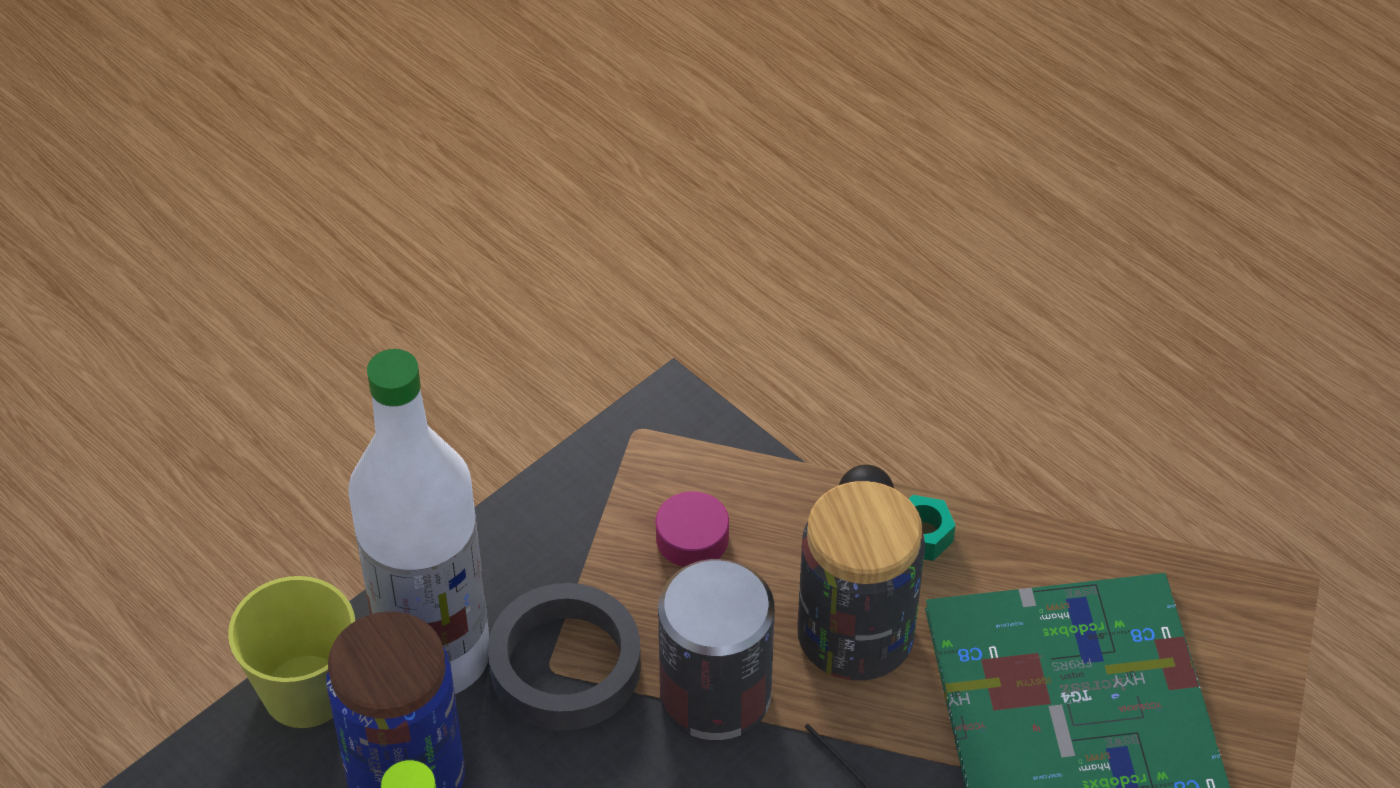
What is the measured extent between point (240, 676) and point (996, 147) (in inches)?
45.27

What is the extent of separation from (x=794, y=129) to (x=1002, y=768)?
5.397 ft

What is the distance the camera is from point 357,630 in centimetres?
157.2

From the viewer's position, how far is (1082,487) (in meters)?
2.855

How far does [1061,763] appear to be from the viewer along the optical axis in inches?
65.55

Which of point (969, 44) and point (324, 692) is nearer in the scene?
point (324, 692)

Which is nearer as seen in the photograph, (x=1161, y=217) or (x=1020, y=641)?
(x=1020, y=641)

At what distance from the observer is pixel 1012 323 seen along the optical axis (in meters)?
3.004

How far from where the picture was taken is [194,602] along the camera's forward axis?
2758 mm

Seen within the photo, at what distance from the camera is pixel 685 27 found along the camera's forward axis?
10.885ft

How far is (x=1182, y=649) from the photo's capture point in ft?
5.643

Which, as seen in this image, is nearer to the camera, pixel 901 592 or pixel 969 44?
pixel 901 592

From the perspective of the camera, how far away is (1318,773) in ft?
8.617

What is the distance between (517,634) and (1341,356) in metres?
1.529

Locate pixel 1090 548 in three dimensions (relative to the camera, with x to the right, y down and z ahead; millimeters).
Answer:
(272, 107, 1785)

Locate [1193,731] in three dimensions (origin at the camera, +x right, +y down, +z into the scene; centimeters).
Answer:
(32.3, 22.1, 168.0)

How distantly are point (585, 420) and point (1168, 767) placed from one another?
4.398 feet
